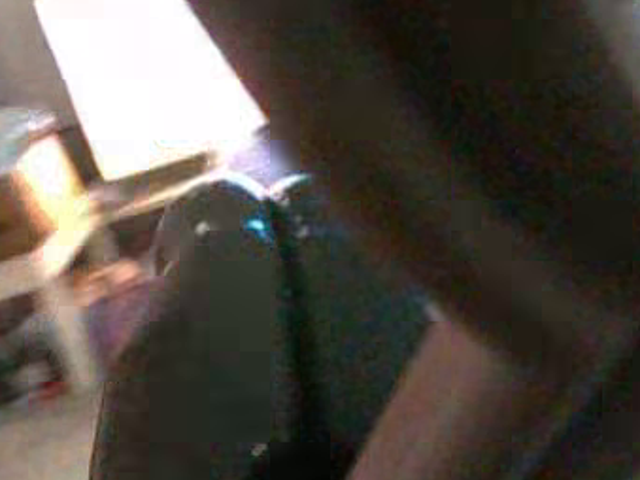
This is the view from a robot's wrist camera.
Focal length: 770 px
**Question:** distance from camera to the blurred brownish bar at (455,189)?
**Answer:** The depth is 54mm.

**Question:** At what distance from the camera does the surface at (608,206) appear?
**Answer:** Around 54mm.

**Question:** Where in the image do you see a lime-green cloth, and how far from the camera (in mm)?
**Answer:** I can't tell, because I don't see any lime-green cloth.

